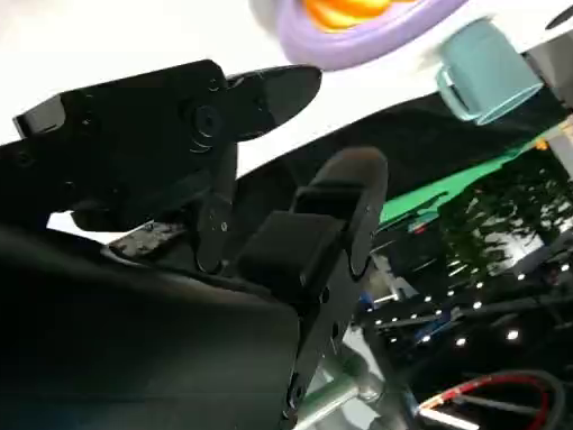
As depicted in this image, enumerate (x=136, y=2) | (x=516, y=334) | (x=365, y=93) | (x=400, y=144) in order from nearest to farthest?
1. (x=136, y=2)
2. (x=365, y=93)
3. (x=400, y=144)
4. (x=516, y=334)

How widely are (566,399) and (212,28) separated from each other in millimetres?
4979

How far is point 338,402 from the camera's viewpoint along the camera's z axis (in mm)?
1263

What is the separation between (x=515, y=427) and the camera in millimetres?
4431

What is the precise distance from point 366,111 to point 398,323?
5619 millimetres

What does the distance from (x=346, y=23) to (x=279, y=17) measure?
0.042 m

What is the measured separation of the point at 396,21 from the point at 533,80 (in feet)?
0.639

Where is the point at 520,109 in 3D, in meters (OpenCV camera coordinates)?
(0.557, -0.252, 1.009)

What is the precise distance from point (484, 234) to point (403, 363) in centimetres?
235.5

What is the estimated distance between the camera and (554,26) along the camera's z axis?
0.625m

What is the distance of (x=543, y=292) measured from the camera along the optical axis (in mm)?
4751

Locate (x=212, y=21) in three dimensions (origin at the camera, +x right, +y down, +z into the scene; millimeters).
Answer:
(-44, -115, 259)

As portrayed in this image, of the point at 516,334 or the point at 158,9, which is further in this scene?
the point at 516,334

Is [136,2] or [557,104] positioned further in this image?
[557,104]

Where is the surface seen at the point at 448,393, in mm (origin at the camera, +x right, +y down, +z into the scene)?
(1916, 2111, 5158)

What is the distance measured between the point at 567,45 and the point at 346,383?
1.730 m

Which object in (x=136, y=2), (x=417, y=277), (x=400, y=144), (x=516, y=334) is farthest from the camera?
(x=516, y=334)

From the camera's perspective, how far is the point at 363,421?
153.0 cm

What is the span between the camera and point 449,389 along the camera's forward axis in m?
5.258

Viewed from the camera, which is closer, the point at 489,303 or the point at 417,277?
the point at 417,277

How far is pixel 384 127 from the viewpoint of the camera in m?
0.920

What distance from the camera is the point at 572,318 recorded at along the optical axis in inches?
179.00

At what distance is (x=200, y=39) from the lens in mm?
270
